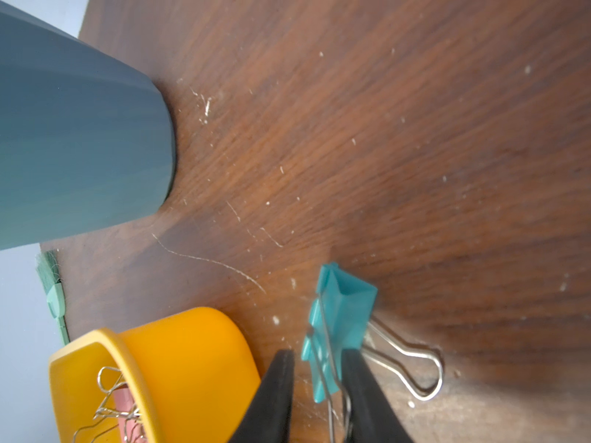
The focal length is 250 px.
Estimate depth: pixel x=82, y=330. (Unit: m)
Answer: 0.414
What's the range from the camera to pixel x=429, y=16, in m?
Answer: 0.086
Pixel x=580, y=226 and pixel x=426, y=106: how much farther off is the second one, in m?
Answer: 0.022
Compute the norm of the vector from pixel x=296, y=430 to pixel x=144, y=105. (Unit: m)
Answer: 0.213
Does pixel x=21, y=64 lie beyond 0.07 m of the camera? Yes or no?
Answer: yes
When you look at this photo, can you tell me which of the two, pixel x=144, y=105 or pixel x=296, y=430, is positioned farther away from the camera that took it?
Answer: pixel x=144, y=105
